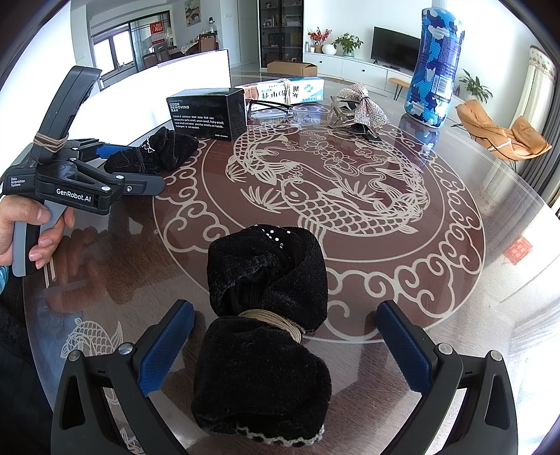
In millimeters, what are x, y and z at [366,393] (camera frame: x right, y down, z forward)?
(43, 80, 86)

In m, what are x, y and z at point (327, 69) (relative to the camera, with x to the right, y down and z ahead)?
(0.577, -2.297, 2.184)

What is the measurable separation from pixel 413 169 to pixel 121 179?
27.8 cm

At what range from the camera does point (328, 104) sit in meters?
0.307

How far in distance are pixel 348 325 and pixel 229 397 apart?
0.252 feet

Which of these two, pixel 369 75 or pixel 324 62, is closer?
pixel 369 75

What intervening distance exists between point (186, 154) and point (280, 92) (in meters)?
0.182

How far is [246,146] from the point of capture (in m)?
0.215

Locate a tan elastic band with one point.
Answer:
(276, 320)

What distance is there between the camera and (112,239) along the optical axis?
0.144 meters

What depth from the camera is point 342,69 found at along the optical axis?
2.070 metres

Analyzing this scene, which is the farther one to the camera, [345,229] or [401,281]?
[345,229]

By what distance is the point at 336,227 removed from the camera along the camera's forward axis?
0.149m

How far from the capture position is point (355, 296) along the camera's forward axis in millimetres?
119

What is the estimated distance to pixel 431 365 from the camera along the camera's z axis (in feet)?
0.172

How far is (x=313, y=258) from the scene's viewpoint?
9.9 centimetres

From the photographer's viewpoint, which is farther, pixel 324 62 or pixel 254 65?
pixel 254 65

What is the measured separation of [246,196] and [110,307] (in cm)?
13.7
